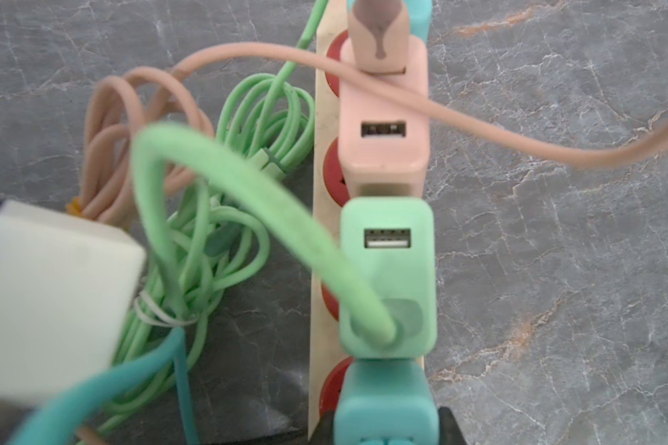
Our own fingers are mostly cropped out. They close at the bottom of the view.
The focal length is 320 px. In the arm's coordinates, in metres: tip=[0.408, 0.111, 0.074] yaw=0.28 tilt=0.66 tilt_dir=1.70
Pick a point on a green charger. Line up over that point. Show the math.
Green charger: at (387, 225)
Spot straight below the gripper: (384, 432)
Offset right in the image ≈ -0.004 m
Offset up in the image ≈ 0.052 m
Image right, in the arm's axes = (cos(yaw), sin(yaw)) = (cos(0.28), sin(0.28)) = (0.961, 0.276)
Image up, in the arm's axes = (-sin(yaw), cos(yaw)) = (-0.276, 0.961)
Move = offset right × image right + offset up × image up = -0.004 × (0.961, 0.276) + 0.052 × (-0.276, 0.961) = (-0.018, 0.049) m
Target = tip + move = (0.408, 0.111) + (-0.018, 0.049) = (0.390, 0.160) m
Length of the move = √((-0.018)² + 0.049²) = 0.052 m
Lined up before moving (within 0.02 m)? 0.052 ≥ 0.02, so no
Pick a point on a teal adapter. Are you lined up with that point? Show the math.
Teal adapter: at (418, 9)
Spot straight below the gripper: (384, 432)
Offset right in the image ≈ 0.004 m
Offset up in the image ≈ 0.107 m
Image right, in the arm's axes = (cos(yaw), sin(yaw)) = (cos(0.28), sin(0.28)) = (0.961, 0.276)
Image up, in the arm's axes = (-sin(yaw), cos(yaw)) = (-0.276, 0.961)
Move = offset right × image right + offset up × image up = 0.004 × (0.961, 0.276) + 0.107 × (-0.276, 0.961) = (-0.026, 0.104) m
Target = tip + move = (0.408, 0.111) + (-0.026, 0.104) = (0.382, 0.215) m
Length of the move = √((-0.026)² + 0.104²) = 0.107 m
Lined up (within 0.02 m)? 0.107 ≥ 0.02, so no
